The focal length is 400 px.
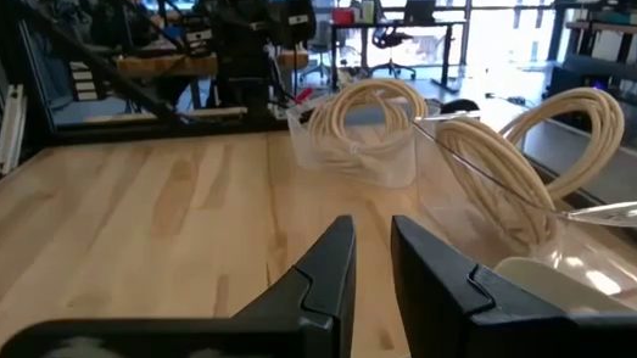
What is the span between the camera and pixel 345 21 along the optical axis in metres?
3.641

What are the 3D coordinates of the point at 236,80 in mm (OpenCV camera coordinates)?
(-143, -173, 707)

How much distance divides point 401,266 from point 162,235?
0.385 m

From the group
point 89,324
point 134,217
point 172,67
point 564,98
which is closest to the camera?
point 89,324

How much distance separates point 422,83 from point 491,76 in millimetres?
822

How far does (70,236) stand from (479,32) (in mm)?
4710

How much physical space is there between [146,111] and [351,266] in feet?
2.575

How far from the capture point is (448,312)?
0.069 m

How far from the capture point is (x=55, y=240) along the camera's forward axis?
0.432 metres

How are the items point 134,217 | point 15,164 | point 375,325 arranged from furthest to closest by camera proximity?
point 15,164, point 134,217, point 375,325

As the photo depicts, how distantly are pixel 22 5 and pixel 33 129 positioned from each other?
0.194 meters

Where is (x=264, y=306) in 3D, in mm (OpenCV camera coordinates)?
(-8, 20, 63)

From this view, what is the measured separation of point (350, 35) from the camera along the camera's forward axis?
3.945 metres

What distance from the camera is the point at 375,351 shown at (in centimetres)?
28.0

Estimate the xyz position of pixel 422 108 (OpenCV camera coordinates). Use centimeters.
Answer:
(14.3, -9.7, 53.7)

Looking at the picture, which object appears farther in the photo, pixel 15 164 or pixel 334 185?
pixel 15 164

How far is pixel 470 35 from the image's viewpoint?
14.199ft

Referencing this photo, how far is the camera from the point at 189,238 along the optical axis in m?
0.426

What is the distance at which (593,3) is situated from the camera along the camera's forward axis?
10.718ft

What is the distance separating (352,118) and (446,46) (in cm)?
393.8

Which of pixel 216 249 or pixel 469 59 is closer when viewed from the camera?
pixel 216 249

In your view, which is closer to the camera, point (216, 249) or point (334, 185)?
point (216, 249)

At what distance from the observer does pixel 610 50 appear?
10.744 feet
